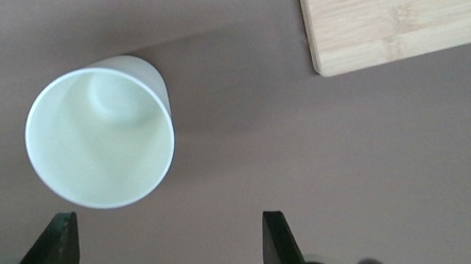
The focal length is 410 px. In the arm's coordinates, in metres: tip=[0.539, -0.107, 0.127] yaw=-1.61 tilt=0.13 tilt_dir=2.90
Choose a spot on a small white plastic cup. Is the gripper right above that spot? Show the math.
Small white plastic cup: at (100, 132)
Spot straight below the gripper: (182, 116)
Offset right in the image ≈ -0.054 m
Offset up in the image ≈ -0.004 m
Image right, in the arm's axes = (cos(yaw), sin(yaw)) = (cos(-1.61), sin(-1.61)) = (-0.039, -0.999)
Image up, in the arm's axes = (-sin(yaw), cos(yaw)) = (0.999, -0.039)
Move = offset right * image right + offset up * image up = -0.054 * (-0.039, -0.999) + (-0.004) * (0.999, -0.039) = (-0.002, 0.054) m
New position = tip + move = (0.539, -0.107) + (-0.002, 0.054) = (0.537, -0.053) m
Length of the move = sqrt((-0.002)^2 + 0.054^2) = 0.054 m
Lined up (within 0.02 m)? 0.054 >= 0.02, so no
